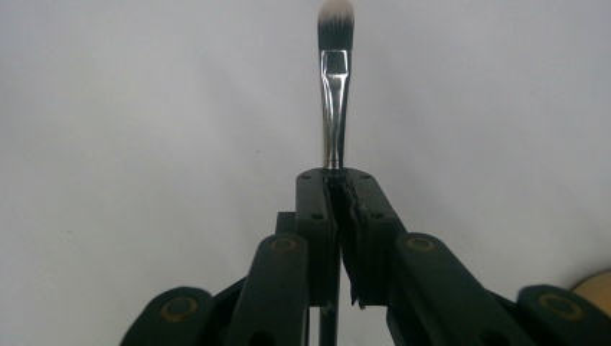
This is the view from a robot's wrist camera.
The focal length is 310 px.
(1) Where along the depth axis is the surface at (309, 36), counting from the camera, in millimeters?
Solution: Depth: 166 millimeters.
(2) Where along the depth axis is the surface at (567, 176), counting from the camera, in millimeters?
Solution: Depth: 171 millimeters.
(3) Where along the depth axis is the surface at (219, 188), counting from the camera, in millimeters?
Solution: Depth: 171 millimeters.
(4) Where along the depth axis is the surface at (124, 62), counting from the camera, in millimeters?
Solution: Depth: 166 millimeters.
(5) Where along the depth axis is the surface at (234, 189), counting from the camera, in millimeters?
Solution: Depth: 171 millimeters.
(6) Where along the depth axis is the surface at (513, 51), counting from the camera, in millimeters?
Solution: Depth: 166 millimeters.
